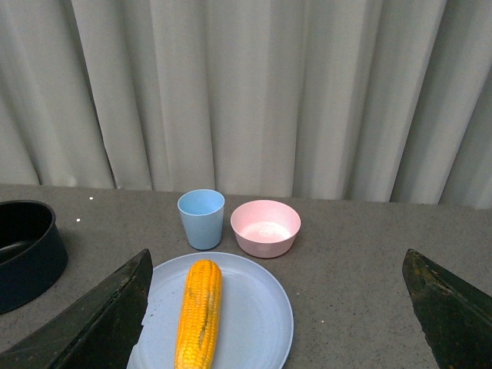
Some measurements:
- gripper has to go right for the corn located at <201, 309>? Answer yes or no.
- No
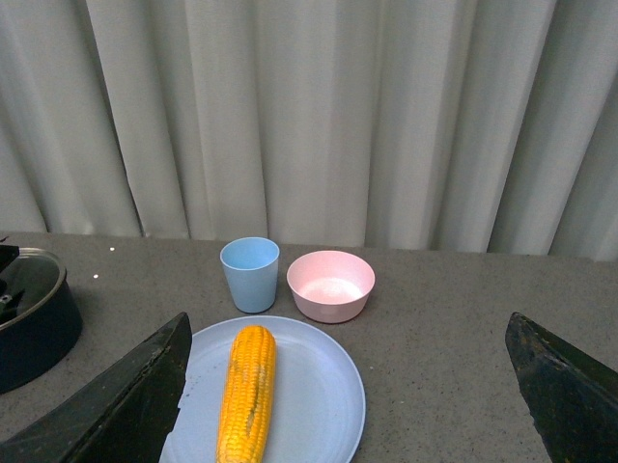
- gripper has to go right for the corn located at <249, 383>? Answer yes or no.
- No
